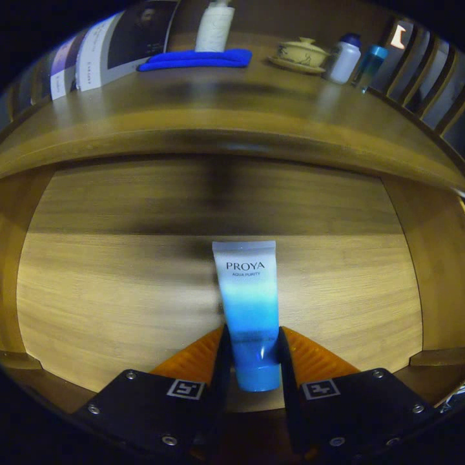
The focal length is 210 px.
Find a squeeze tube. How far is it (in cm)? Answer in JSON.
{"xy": [248, 304], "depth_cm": 12.3}
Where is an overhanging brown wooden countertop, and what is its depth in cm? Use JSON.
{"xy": [221, 123], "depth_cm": 9.2}
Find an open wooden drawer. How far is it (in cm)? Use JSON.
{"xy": [106, 304], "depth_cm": 14.3}
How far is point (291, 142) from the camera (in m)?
0.10
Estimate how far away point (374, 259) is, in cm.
21.0
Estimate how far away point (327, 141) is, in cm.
10.0
